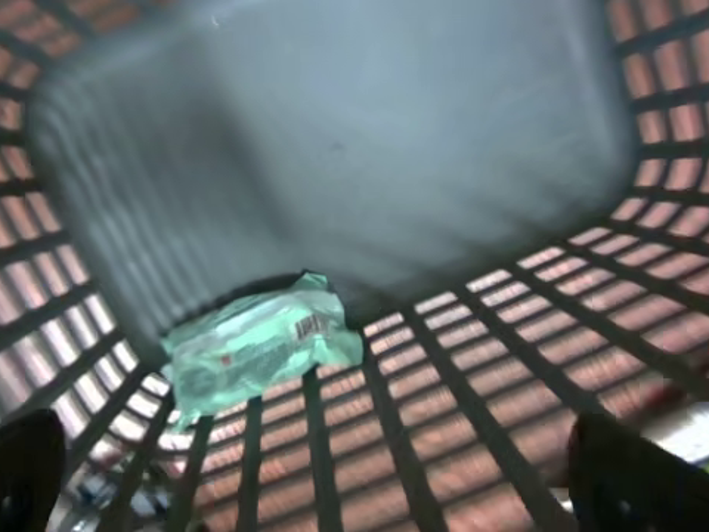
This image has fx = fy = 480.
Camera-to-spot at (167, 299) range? 32.0 cm
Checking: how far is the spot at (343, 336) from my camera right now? 29.3 cm
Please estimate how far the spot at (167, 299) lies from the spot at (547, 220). 26.6 cm
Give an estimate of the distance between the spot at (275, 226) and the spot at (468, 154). 13.8 cm
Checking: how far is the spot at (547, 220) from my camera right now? 34.2 cm
